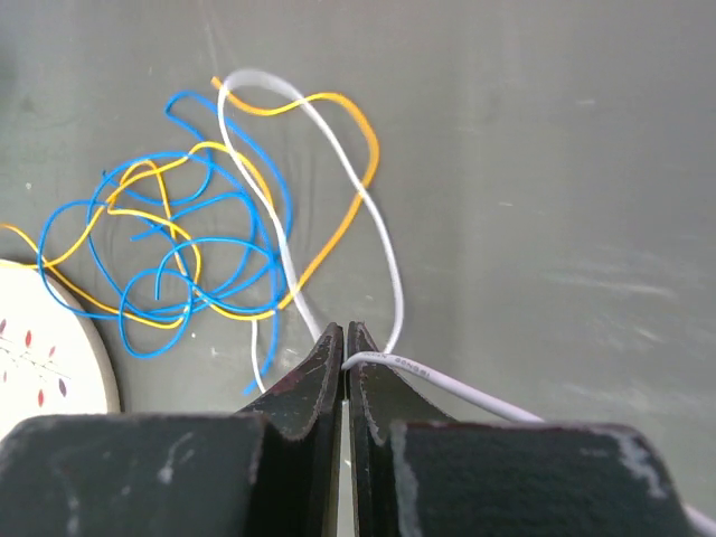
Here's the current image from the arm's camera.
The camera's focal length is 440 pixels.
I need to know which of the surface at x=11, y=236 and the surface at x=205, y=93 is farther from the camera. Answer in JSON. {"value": "surface at x=11, y=236"}
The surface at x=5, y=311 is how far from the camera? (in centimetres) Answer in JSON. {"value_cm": 29.4}
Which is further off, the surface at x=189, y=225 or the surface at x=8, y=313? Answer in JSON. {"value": "surface at x=8, y=313"}
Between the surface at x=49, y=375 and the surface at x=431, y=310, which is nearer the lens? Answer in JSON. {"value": "surface at x=431, y=310"}
